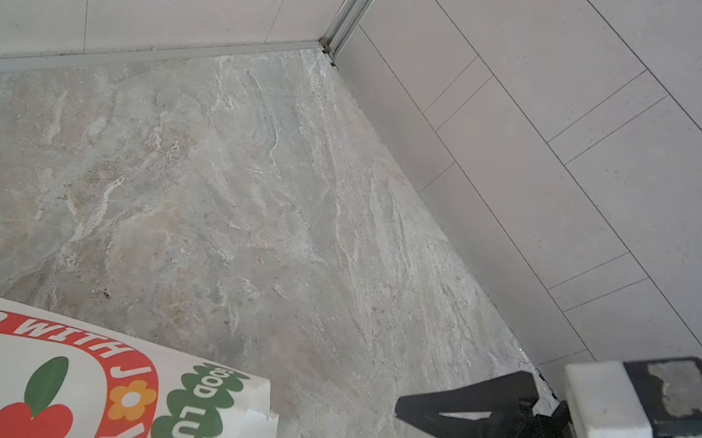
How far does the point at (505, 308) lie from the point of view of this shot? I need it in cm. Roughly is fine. 79 cm.
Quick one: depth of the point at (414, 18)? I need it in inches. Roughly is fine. 30 in.
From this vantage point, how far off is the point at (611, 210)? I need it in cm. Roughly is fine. 66 cm.
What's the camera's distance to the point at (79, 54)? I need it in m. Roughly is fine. 0.49 m.
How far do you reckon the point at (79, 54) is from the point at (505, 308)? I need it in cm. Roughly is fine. 74 cm.
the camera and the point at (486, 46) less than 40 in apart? Yep.
